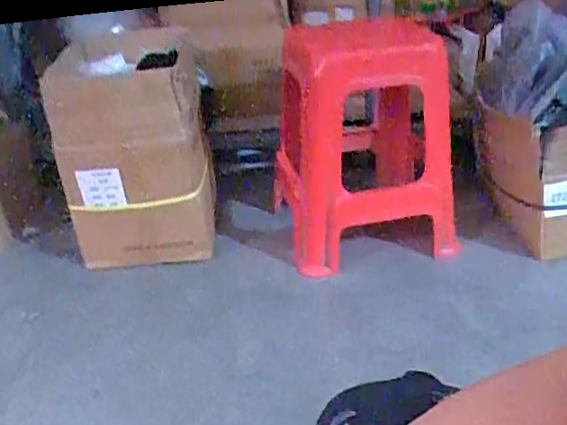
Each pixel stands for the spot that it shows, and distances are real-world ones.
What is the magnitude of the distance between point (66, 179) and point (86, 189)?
2.62 inches

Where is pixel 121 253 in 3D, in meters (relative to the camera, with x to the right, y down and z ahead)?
(-0.449, 0.114, 1.680)

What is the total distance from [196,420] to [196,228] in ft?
1.97

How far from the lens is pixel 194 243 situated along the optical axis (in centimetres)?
168.9

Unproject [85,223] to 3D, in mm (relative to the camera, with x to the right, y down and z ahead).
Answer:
(-536, 30, 1633)

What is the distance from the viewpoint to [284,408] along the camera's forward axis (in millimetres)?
1127

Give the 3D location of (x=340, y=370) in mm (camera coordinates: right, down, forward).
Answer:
(109, 301, 1153)

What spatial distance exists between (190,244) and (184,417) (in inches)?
23.42

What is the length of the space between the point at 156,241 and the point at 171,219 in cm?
9.1

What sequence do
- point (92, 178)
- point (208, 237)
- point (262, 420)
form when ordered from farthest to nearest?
point (208, 237) → point (92, 178) → point (262, 420)

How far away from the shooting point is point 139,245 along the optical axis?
5.446 feet

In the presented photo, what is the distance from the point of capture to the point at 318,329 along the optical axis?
3.791 ft

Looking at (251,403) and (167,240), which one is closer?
(251,403)

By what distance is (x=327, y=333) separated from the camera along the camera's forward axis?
1.14 m

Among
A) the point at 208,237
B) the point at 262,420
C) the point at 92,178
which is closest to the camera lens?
the point at 262,420

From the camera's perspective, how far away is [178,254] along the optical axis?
1691 mm

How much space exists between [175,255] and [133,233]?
135 mm

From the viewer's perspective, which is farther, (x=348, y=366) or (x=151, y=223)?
(x=151, y=223)

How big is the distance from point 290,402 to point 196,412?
0.19 metres

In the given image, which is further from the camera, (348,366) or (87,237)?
(87,237)

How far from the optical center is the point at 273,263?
1.61 meters

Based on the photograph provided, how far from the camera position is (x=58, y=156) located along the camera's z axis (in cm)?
154.0

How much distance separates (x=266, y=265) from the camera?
1611 mm
